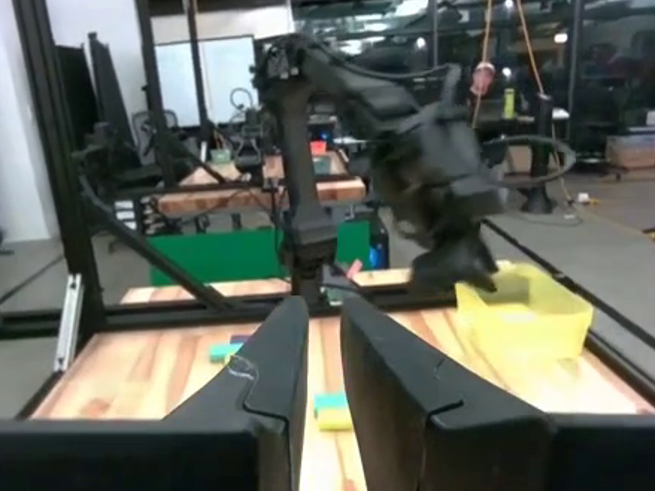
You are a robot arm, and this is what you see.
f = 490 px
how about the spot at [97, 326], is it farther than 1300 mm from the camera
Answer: no
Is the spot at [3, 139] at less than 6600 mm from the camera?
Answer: yes
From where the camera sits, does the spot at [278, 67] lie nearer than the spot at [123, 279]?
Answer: yes
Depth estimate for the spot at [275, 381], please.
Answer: around 67 mm
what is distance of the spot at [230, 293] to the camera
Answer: around 911 mm
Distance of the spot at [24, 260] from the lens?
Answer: around 3863 mm
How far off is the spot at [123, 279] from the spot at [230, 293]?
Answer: around 2275 mm
